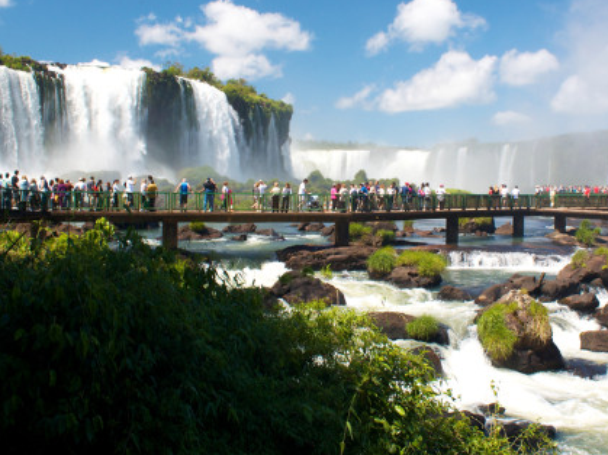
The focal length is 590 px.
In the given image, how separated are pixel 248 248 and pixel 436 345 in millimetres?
14268

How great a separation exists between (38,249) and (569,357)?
37.1 ft

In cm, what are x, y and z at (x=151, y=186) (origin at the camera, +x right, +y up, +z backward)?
(-543, 149, -2159)

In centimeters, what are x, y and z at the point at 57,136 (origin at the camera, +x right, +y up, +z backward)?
(-1775, 658, -4404)

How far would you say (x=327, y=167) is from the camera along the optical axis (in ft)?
254

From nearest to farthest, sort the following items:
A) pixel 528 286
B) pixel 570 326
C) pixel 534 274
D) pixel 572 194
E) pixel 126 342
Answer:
pixel 126 342 < pixel 570 326 < pixel 528 286 < pixel 534 274 < pixel 572 194

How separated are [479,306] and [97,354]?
44.7 ft

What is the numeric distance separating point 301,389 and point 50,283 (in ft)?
7.34

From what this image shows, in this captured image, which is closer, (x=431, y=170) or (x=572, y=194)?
(x=572, y=194)

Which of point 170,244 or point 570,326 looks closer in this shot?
point 570,326

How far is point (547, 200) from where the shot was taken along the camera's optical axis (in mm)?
32011

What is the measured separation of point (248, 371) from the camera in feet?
16.4

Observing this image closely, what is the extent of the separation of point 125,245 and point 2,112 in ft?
126

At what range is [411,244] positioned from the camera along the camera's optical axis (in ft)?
88.5

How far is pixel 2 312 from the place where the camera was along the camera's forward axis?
393 cm

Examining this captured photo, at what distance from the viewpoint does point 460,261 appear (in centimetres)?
2309

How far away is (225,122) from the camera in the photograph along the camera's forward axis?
56.7 m

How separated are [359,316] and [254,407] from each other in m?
2.02

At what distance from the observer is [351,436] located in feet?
14.6

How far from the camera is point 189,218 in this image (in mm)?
22190

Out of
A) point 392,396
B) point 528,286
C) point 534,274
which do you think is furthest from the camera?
point 534,274

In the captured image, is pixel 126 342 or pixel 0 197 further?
pixel 0 197

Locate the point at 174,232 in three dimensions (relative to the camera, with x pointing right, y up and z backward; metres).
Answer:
(-4.84, -0.18, -22.73)
